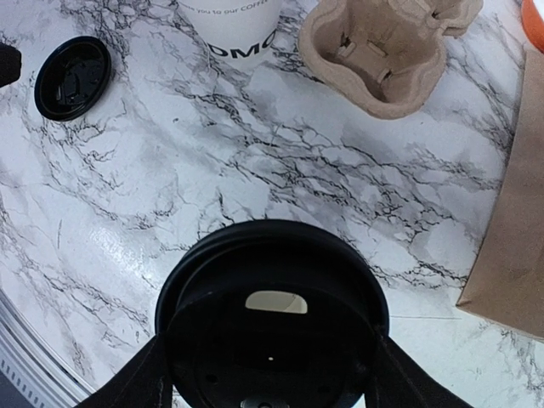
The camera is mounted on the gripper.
Taking depth into account, what's the distance between the spot at pixel <215, 196> and the spot at pixel <139, 390>? (Unit: metres)
Answer: 0.179 metres
What's the depth to the spot at pixel <278, 290>? (Unit: metres)
Answer: 0.074 metres
Find the depth of the spot at pixel <191, 290>. (Unit: metres)
Answer: 0.085 metres
Seen from the camera, which is farther off, the spot at pixel <139, 390> or the spot at pixel <485, 356>?
Answer: the spot at pixel <485, 356>
